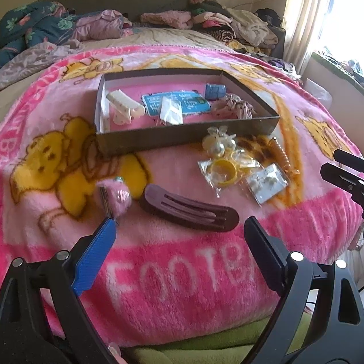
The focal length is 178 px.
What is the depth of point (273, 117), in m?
0.263
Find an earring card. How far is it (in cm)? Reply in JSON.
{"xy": [265, 182], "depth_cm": 22.1}
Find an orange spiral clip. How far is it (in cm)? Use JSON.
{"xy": [283, 157], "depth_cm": 25.2}
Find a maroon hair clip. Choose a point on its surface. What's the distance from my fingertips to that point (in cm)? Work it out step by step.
Where the fingertips would meet: at (178, 220), depth ≈ 13.1 cm
Maroon hair clip: at (187, 210), depth ≈ 18.8 cm
Forward = object depth - fingertip depth = 18.8 - 13.1 = 5.7 cm
Right of the fingertips ≈ 1.0 cm
Down from the fingertips ≈ 0.5 cm
Total distance = sqrt(forward^2 + right^2 + down^2) = sqrt(5.7^2 + 1.0^2 + 0.5^2) = 5.8 cm
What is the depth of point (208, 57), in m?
0.591
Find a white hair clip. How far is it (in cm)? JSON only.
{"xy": [124, 106], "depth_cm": 23.2}
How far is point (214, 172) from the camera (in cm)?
21.8
